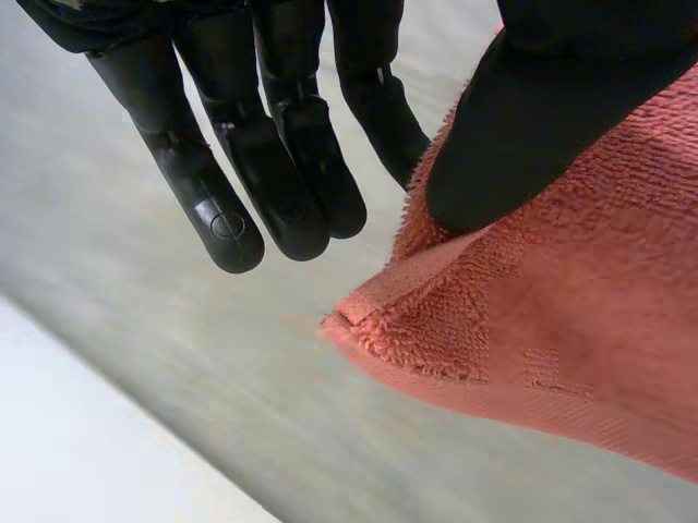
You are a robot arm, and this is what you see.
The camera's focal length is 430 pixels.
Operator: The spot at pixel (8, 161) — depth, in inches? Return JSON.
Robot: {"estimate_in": 29.1}
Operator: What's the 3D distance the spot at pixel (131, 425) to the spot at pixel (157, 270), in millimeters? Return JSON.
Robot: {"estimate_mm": 218}
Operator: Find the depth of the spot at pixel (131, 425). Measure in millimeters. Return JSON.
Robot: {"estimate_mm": 579}
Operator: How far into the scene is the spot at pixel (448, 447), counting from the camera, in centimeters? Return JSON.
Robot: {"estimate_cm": 49.9}
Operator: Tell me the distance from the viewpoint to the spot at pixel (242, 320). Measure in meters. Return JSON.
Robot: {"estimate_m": 0.587}
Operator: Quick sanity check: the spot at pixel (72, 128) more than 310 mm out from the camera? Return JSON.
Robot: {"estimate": true}
